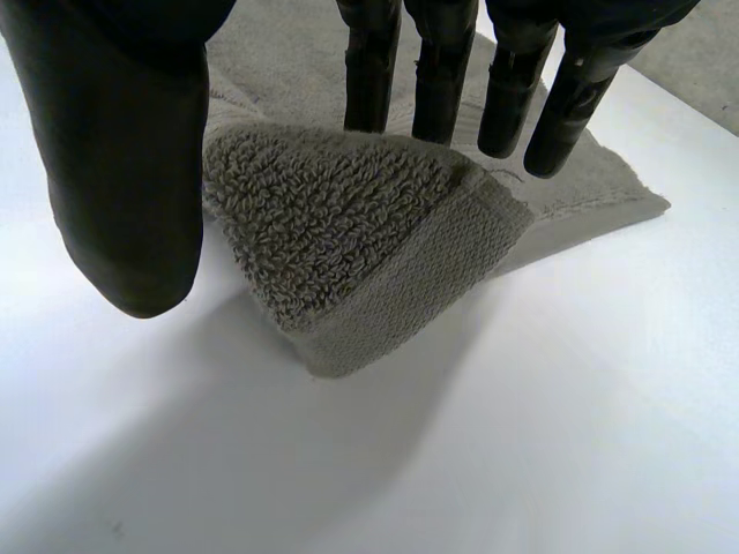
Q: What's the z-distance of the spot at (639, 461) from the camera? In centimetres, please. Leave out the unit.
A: 18.9
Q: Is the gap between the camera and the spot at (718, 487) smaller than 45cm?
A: yes
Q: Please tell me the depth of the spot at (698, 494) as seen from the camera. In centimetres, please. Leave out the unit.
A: 18.9
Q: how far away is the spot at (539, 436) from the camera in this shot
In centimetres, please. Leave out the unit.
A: 18.2
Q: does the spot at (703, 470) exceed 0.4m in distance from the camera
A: no
